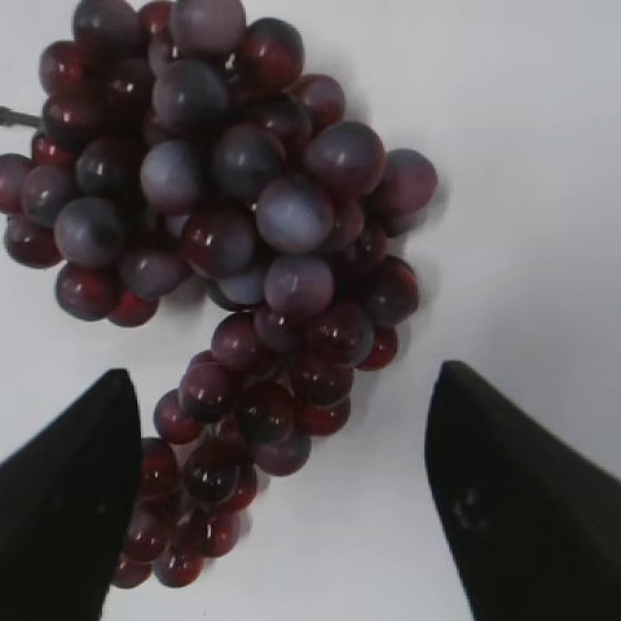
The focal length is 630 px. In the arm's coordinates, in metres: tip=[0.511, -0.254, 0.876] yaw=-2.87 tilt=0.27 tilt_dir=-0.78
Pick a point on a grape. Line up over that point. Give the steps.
Grape: pixel (223, 246)
Going straight down, the gripper lands at: (307, 346)
Offset right in the picture ≈ -0.020 m
Offset up in the picture ≈ 0.029 m
Picture right, in the arm's axes = (cos(yaw), sin(yaw)) = (cos(-2.87), sin(-2.87)) = (-0.963, -0.268)
Picture up, in the arm's axes = (-sin(yaw), cos(yaw)) = (0.268, -0.963)
Move = offset right × picture right + offset up × picture up = -0.020 × (-0.963, -0.268) + 0.029 × (0.268, -0.963) = (0.027, -0.023) m
Goal = tip + move = (0.511, -0.254) + (0.027, -0.023) = (0.538, -0.277) m
Length of the move = √(0.027² + (-0.023)²) = 0.035 m
Lined up before the move (within 0.02 m)? 0.035 ≥ 0.02, so no
